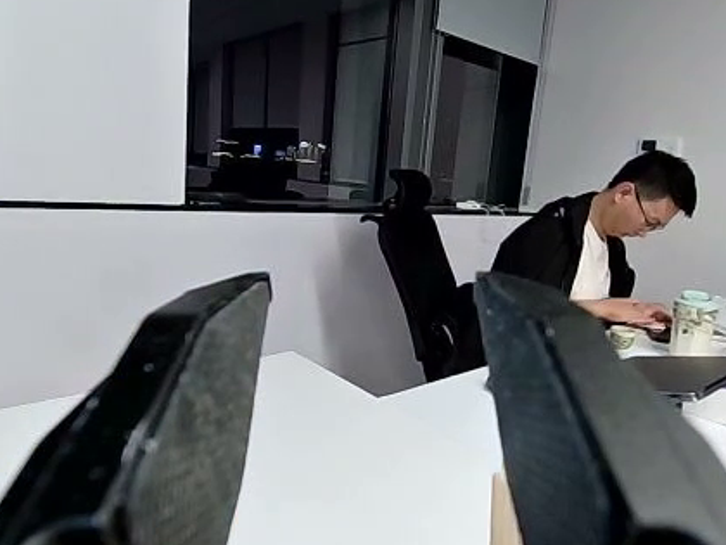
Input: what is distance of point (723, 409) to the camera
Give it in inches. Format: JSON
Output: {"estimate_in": 31.8}
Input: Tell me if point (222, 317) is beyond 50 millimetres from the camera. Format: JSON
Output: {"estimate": true}
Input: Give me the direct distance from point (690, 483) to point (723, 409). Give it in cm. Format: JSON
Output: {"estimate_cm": 94.5}
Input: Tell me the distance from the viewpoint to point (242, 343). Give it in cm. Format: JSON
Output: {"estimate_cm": 8.9}
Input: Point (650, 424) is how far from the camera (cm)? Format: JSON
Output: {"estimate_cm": 6.0}
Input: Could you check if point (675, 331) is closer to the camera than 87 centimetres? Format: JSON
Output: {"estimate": false}
